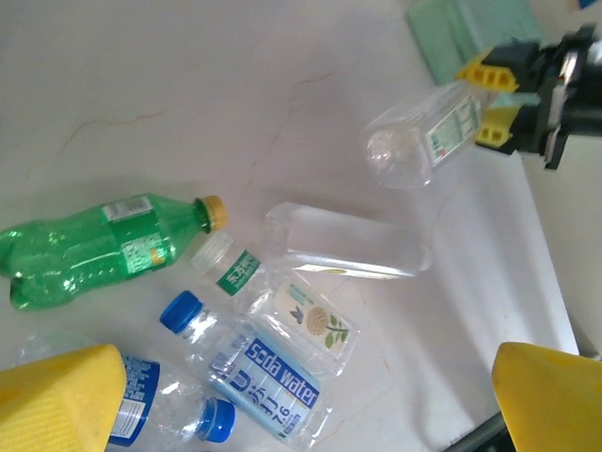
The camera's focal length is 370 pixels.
> Using the usual image convention with the origin at the top-left corner, which has a smaller row index: the green bottle seen at (55, 259) or the blue-capped bottle seen at (230, 353)?
The green bottle.
> Suppose each object is pasted where the other one was. Is the green label seen at (235, 278) now to the left or right of the green bottle seen at (55, 259)?
Left.
> If crop_x is updated from the green label seen at (235, 278)'s center x to the green bottle seen at (55, 259)'s center x, does the crop move toward the right or left?
Left.
> Once the picture is rotated 180 degrees, which would have the larger top-origin y pixel value, the green label seen at (235, 278) or the blue-capped bottle seen at (230, 353)?
The green label.
